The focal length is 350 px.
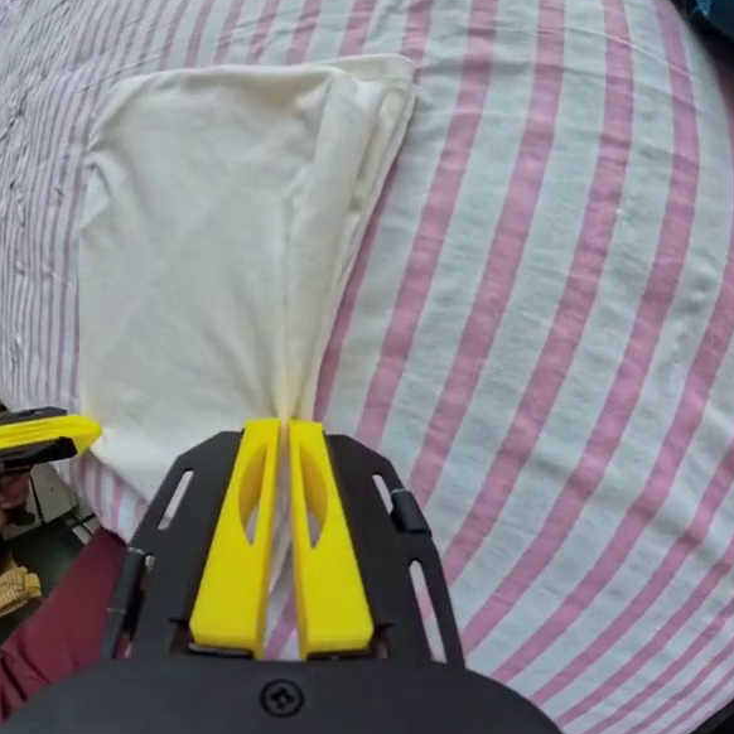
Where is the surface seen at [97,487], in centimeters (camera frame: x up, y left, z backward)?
(-12.8, 29.7, -30.0)

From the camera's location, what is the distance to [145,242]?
0.213 meters

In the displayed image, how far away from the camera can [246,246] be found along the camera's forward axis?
0.191 metres

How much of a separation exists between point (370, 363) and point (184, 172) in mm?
170

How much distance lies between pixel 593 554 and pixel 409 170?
0.702 ft

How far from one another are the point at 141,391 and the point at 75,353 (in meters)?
0.160

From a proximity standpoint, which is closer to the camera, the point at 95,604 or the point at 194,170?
the point at 194,170

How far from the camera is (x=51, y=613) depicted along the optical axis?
0.221 metres

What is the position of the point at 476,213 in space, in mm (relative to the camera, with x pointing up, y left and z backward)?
(74, -54, -164)

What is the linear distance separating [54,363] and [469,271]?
45.1 cm

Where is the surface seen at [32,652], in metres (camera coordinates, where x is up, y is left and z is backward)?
(-0.295, 0.341, -0.171)

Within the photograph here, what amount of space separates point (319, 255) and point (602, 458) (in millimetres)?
163

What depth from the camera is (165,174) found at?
0.647 feet

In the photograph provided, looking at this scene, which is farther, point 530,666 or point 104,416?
point 104,416

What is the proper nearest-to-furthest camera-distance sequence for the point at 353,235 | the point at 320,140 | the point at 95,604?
the point at 320,140
the point at 353,235
the point at 95,604

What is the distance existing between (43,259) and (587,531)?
1.866ft

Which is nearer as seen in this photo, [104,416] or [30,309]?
[104,416]

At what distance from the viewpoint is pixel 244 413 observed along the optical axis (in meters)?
0.203

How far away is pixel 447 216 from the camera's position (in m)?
0.170

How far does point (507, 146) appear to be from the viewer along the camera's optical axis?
15.4 cm

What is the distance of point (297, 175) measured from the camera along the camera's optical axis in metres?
0.177

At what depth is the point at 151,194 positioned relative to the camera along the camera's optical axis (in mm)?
203

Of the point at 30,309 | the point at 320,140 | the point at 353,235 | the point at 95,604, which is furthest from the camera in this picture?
the point at 30,309
